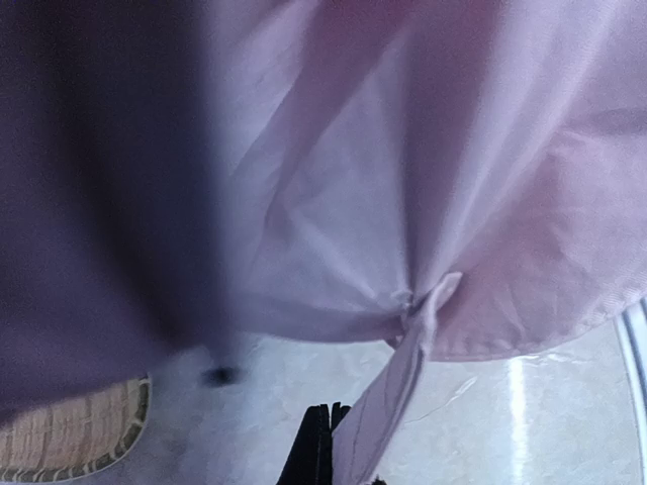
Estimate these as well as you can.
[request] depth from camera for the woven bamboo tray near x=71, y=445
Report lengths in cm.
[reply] 20.0 cm
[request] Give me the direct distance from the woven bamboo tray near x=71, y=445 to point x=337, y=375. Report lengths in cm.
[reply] 22.4 cm
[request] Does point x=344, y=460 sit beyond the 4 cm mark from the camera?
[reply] yes
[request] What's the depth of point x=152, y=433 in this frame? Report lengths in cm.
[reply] 22.4 cm
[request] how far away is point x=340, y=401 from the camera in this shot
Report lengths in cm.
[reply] 23.5 cm
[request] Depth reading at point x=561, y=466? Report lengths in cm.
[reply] 17.1 cm
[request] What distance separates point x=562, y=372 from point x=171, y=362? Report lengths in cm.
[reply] 31.3 cm
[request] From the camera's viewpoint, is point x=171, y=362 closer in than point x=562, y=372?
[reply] no
